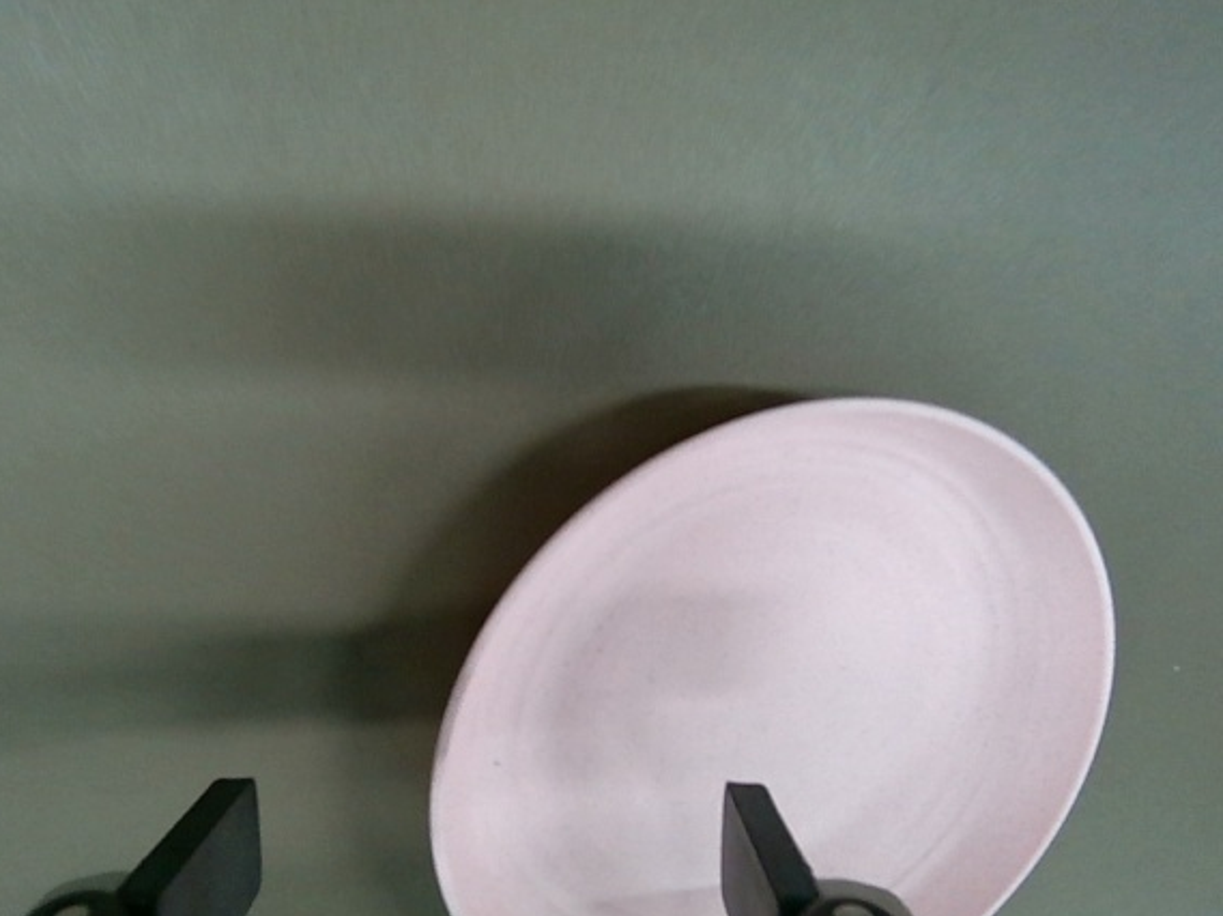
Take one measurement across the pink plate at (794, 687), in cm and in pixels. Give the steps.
Actual size: about 19.6 cm
Edges: (431, 801), (1111, 608)
Apparent size = sqrt((1111 - 431)^2 + (801 - 608)^2) = 707 px
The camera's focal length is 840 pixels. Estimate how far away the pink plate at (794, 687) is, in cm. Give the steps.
Distance = focal length * actual size / apparent size = 840 * 19.6 / 707 = 23.3 cm
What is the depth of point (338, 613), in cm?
20.7
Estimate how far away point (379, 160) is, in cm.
17.3
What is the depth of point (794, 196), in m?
0.20
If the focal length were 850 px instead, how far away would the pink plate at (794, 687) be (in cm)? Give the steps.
Distance = focal length * actual size / apparent size = 850 * 19.6 / 707 = 23.6 cm
